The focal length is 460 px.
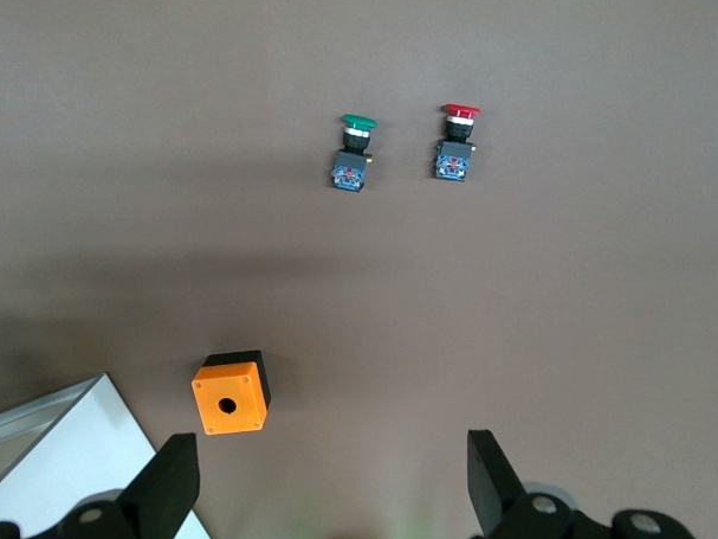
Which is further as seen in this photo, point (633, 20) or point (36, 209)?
point (36, 209)

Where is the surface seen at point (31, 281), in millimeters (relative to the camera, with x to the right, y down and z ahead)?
(-410, 15, 572)

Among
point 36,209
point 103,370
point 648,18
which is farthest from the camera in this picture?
point 103,370

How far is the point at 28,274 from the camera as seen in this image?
56.9 cm

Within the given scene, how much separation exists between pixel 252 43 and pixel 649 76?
43.1cm

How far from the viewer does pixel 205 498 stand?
676mm

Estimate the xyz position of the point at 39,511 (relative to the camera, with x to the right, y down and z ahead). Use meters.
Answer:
(-0.310, 0.234, 0.443)

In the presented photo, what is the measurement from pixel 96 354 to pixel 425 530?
0.539 meters

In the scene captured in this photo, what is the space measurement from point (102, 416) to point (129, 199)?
0.893ft

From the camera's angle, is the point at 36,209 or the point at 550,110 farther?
the point at 36,209

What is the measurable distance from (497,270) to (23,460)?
544 mm

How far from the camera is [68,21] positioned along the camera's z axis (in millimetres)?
483

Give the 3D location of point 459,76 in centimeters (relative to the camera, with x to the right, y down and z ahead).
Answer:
(10.9, -20.9, 49.5)

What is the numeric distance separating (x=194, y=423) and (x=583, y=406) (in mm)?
537

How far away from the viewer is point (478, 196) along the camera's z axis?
534 millimetres

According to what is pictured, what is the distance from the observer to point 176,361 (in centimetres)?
60.5

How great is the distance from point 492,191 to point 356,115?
0.179 m

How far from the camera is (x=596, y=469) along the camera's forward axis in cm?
65.3

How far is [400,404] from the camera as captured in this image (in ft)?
2.041

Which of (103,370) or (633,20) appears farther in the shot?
(103,370)

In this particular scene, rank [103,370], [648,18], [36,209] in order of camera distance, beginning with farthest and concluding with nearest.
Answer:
[103,370] > [36,209] > [648,18]

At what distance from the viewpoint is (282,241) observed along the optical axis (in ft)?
1.817

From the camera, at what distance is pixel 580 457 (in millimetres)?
647
